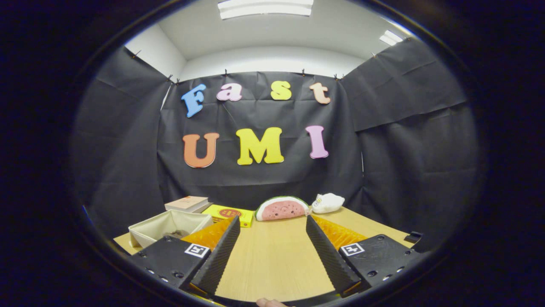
Operator: whether the point at (288,152) is farther from the viewer than the small white soft toy near (327,203)
Write 1 for yes and 0 for no.
Robot: 1
Operator: Which of the point at (162,180) and the point at (210,210) is at the greater distance from the camera? Answer in a sentence.
Robot: The point at (162,180) is further.
Operator: Distance from camera: which is greater, the watermelon slice near (282,209) or the point at (295,84)? Answer in a sentence.
Robot: The point at (295,84) is the farther one.
Operator: What's the range from the camera to the yellow flat box near (228,214)? Tell me briefly.
Robot: 25.1 inches from the camera.
Operator: Tell me if the flat book near (187,203) is nearer to the camera than 50 inches. Write 1 for yes and 0 for no.
Robot: 1
Operator: What's the depth to the point at (194,169)? Tell me briefly.
Robot: About 38.3 inches from the camera.
Operator: what depth is the point at (252,65) at
Answer in a sentence.
Robot: The depth is 47.6 inches.
Operator: Give me the depth of the point at (377,190). Answer in a sentence.
Robot: I'd estimate 31.8 inches.
